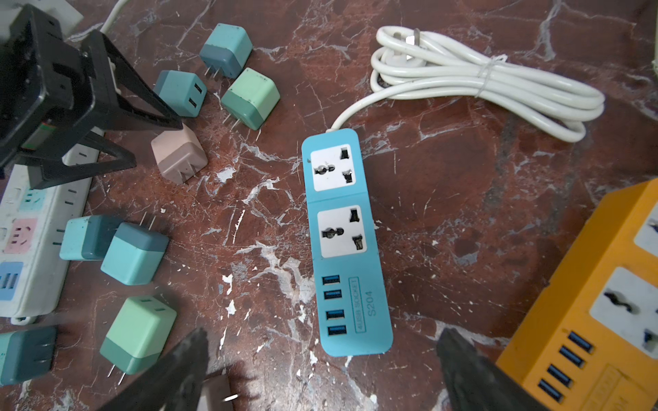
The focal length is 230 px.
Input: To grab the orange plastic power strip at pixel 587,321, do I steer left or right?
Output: Right
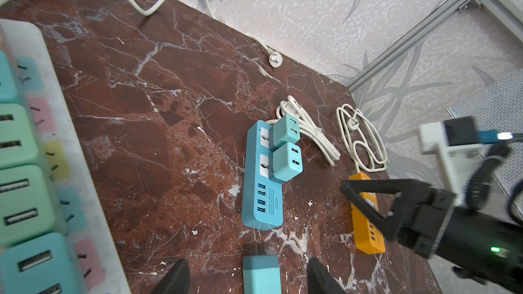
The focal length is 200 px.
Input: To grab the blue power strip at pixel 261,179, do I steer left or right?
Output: Right
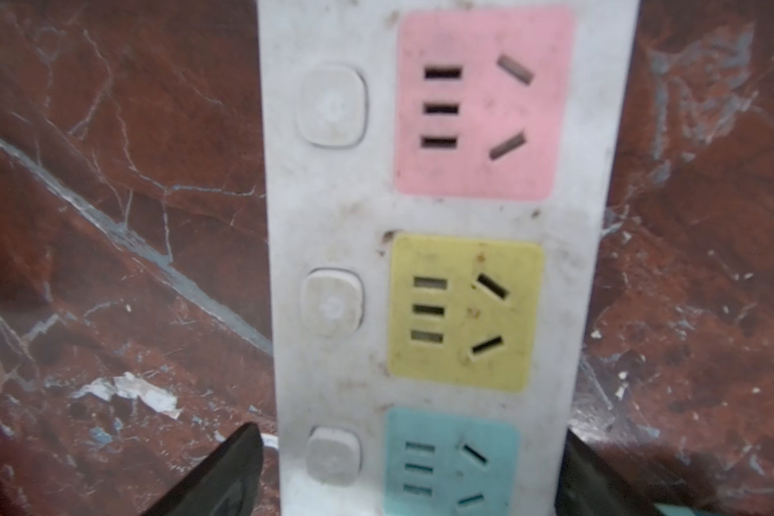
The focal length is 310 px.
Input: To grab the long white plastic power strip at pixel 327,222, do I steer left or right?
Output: Left
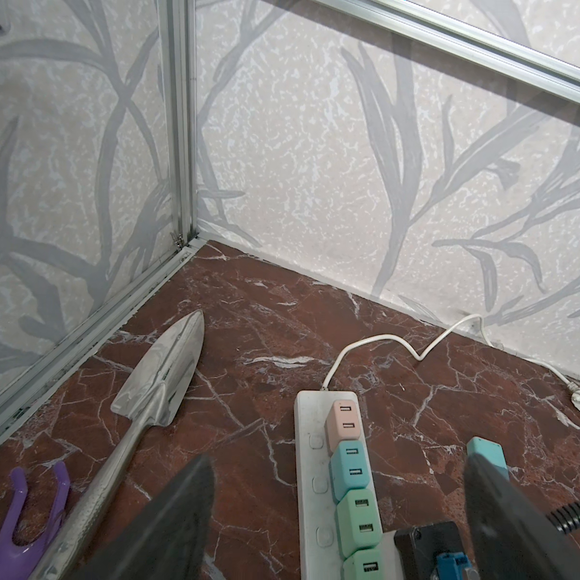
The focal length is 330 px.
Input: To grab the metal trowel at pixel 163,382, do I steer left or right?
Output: Left
